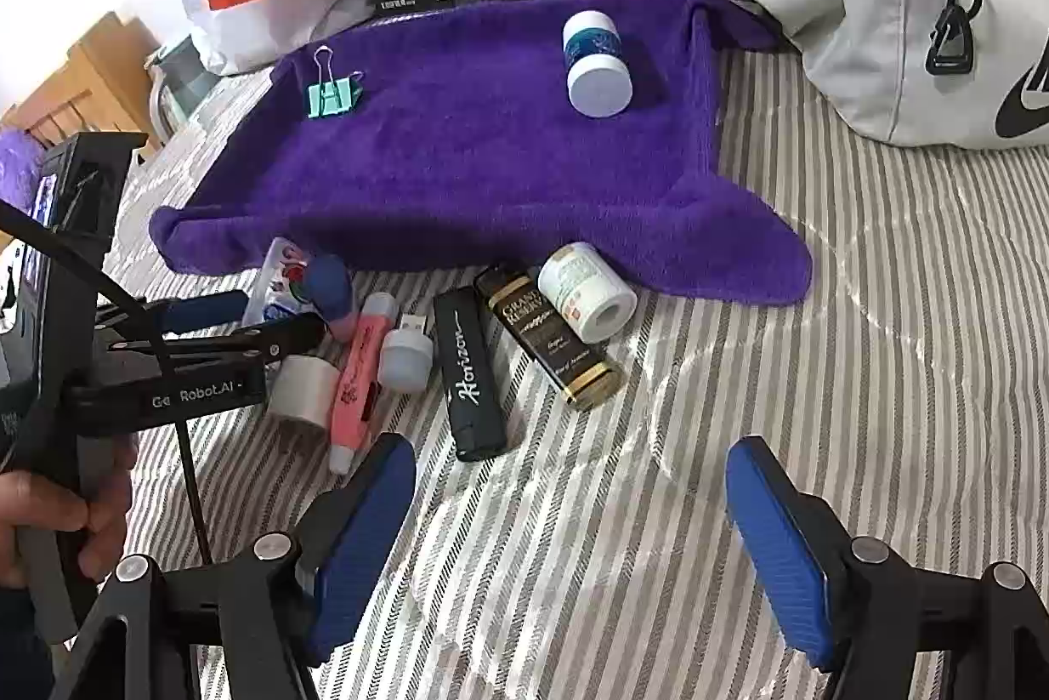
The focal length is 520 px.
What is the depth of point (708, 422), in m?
0.194
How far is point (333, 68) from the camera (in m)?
0.371
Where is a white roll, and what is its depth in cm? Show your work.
Location: (577, 281)
Opposite edges: (555, 253), (619, 330)
Span in pixels = √((619 − 555)² + (330 − 253)²) = 100 px
Physical span ≈ 4.0 cm
Distance from the camera = focal length × physical span ÷ span in pixels = 520 × 4.0 ÷ 100 = 20.8 cm
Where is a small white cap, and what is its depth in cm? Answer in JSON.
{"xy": [601, 82], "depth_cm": 27.0}
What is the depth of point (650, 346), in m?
0.215
